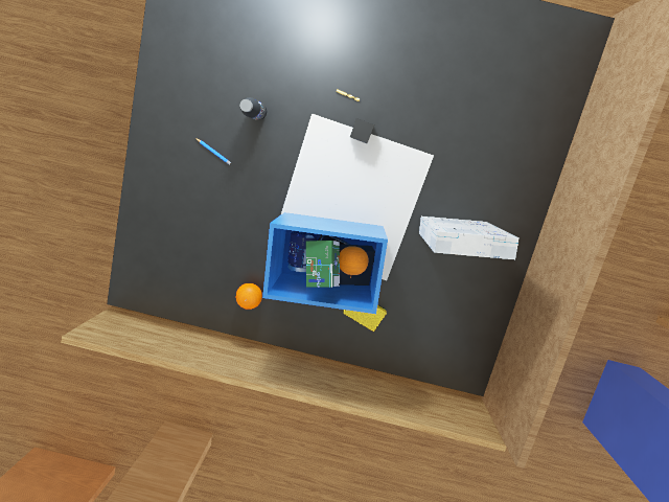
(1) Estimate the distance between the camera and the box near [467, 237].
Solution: 3.4 feet
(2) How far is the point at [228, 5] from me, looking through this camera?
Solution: 4.0 feet
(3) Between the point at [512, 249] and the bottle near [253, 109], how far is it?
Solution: 2.4 feet
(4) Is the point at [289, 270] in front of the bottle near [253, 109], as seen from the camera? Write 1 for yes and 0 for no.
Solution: 0
